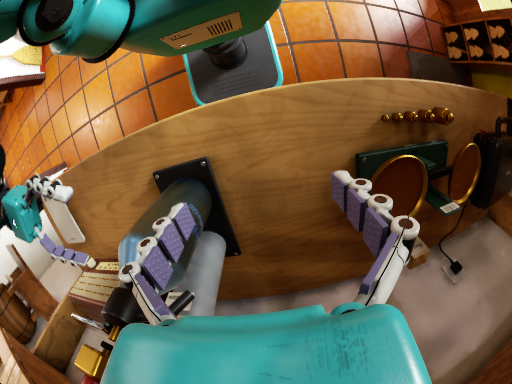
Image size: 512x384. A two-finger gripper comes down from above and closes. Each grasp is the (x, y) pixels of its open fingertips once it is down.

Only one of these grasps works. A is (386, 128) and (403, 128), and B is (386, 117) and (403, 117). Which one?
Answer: B

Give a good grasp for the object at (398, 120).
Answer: [[389, 105], [397, 129]]

